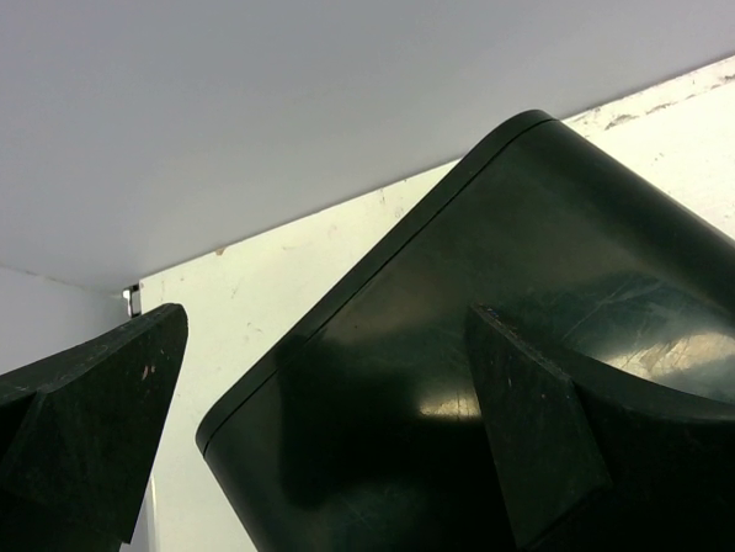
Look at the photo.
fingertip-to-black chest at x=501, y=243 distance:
6.2 cm
